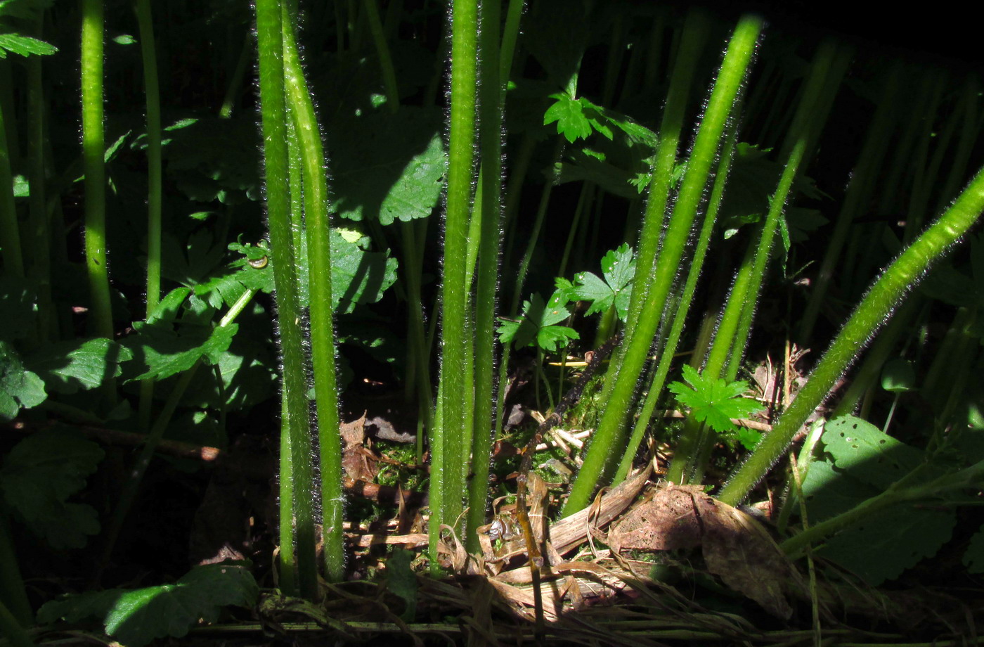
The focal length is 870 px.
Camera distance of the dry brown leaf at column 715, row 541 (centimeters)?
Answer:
approx. 46.6 cm
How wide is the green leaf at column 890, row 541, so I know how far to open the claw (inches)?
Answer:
approx. 2.9 in
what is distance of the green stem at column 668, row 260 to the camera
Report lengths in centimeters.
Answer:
approx. 42.8 cm
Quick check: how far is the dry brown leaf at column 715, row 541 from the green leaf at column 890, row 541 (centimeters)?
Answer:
approx. 8.8 cm
